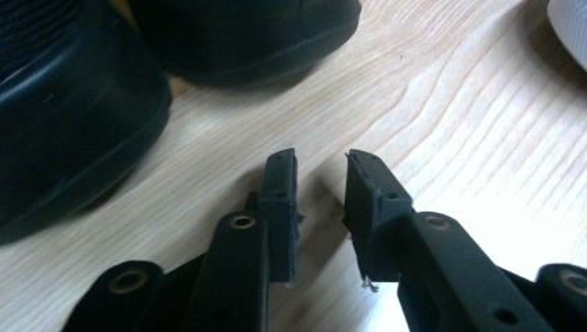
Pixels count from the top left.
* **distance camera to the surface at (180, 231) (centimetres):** 10.5
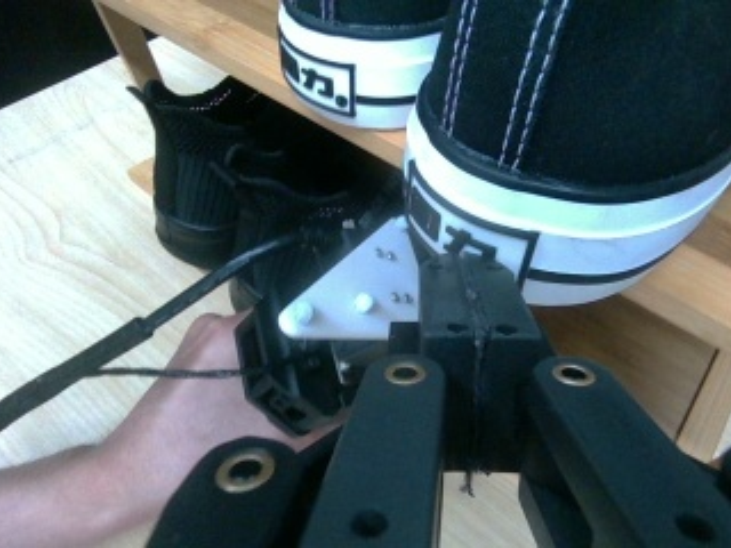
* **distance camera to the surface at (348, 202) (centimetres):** 27.4
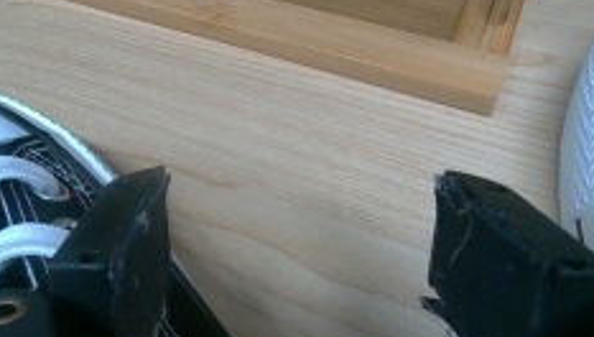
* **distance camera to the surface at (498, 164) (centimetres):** 19.0
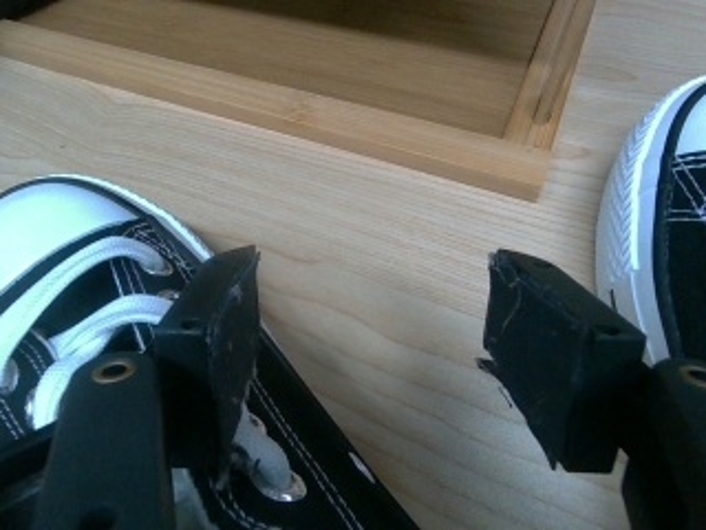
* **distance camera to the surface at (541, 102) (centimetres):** 21.8
